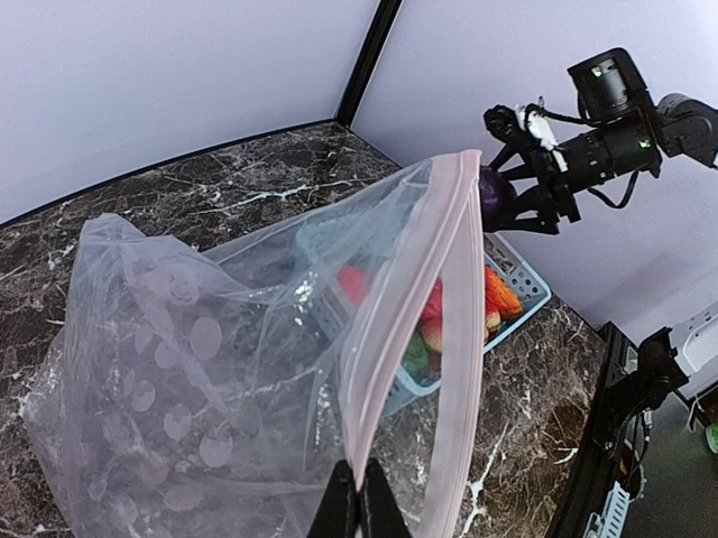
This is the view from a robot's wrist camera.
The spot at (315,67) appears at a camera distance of 66.6cm.
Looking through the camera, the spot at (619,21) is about 42.6cm away.
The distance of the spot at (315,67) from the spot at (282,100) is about 9.4cm.
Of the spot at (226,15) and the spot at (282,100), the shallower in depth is the spot at (226,15).
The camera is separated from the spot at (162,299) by 35.2cm.
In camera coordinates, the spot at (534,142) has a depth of 34.0cm.
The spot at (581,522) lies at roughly 34.0cm from the camera.
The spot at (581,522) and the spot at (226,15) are 82.0cm apart.
